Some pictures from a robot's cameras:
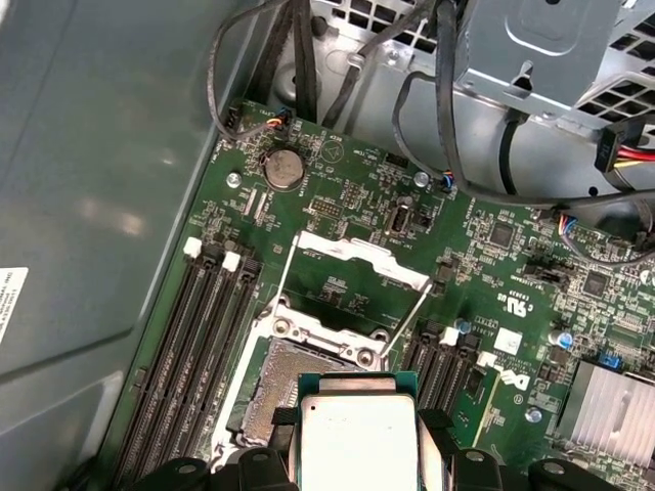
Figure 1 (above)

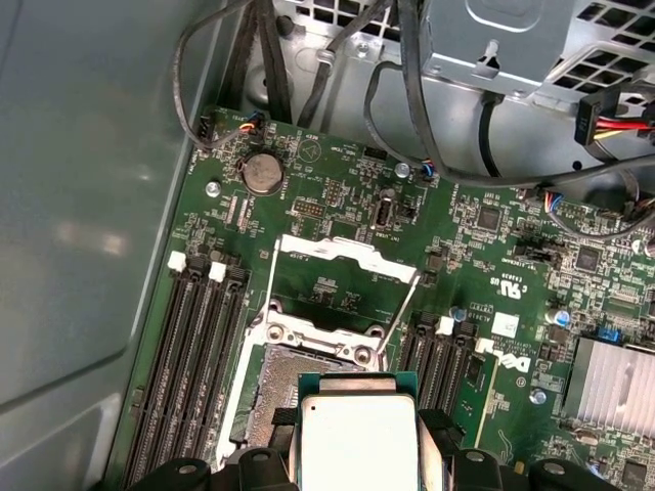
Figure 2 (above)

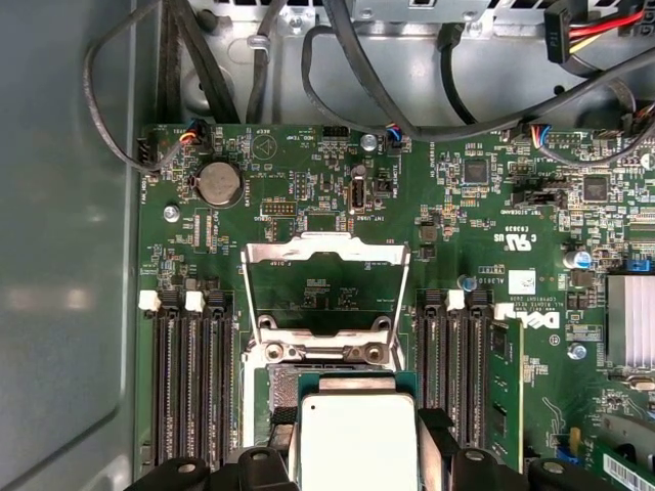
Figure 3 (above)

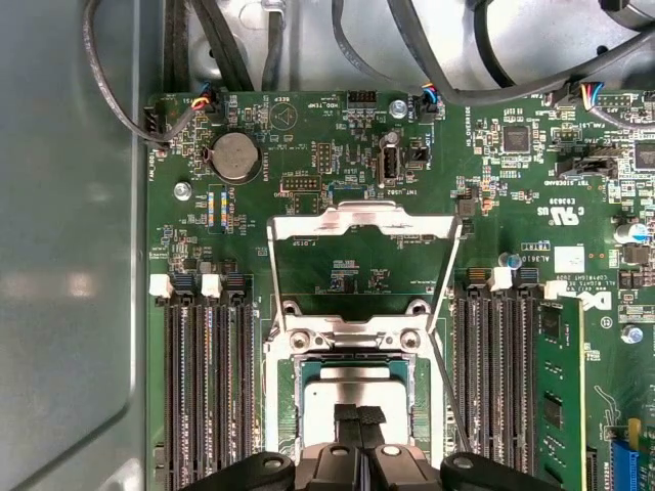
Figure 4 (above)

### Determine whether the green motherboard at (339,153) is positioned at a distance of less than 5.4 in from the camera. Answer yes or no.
No

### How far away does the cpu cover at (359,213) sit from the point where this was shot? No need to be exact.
5 in

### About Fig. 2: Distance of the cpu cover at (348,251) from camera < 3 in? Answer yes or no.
No

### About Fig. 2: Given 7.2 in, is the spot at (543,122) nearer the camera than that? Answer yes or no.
No

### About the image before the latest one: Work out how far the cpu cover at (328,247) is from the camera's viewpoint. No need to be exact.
7 in

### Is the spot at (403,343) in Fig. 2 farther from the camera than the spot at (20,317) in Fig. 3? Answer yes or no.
Yes

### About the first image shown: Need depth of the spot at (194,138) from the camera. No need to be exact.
8 in

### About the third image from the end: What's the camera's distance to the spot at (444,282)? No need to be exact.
8 in

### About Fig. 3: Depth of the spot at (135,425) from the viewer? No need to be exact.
8 in

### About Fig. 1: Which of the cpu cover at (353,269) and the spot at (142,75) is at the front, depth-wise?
The spot at (142,75)

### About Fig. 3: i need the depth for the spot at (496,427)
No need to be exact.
7 in

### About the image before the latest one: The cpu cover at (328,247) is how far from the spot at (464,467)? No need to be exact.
4 in

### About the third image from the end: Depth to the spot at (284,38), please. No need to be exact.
9 in

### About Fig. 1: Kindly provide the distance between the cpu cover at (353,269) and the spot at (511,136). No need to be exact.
5 in

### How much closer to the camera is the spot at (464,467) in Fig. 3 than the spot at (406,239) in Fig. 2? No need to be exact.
5 in

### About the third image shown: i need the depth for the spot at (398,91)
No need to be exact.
8 in

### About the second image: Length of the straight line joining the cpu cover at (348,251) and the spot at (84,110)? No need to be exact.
5 in

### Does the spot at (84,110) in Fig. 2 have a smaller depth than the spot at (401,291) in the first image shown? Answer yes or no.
Yes

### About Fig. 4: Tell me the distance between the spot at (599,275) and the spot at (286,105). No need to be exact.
6 in

